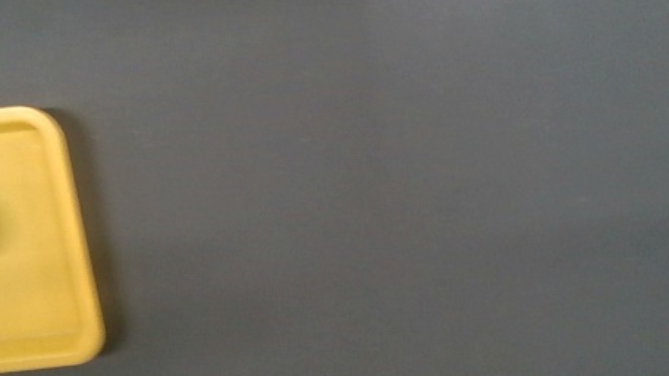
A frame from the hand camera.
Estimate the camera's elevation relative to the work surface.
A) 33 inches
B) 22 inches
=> B)
